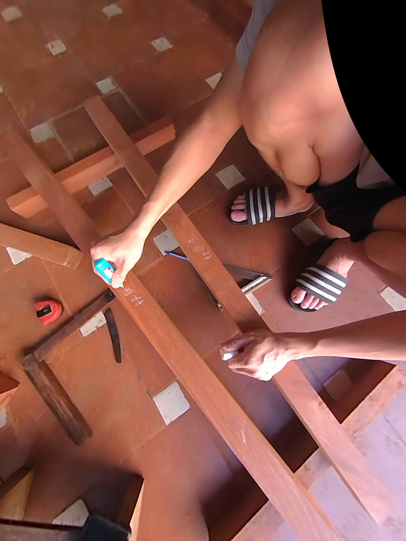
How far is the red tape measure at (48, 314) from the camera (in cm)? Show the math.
Edge pixels: (36, 315), (63, 306)
Actual size ≈ 7.7 cm
Apparent size = √((63 - 36)² + (315 - 306)²) = 28 px
Focal length ≈ 180 px
Depth = focal length × actual size / apparent size = 180 × 7.7 / 28 = 49.5 cm
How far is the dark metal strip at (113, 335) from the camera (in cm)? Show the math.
Edge pixels: (107, 309), (120, 363)
Actual size ≈ 15.3 cm
Apparent size = √((120 - 107)² + (363 - 309)²) = 56 px
Depth = focal length × actual size / apparent size = 180 × 15.3 / 56 = 49.2 cm
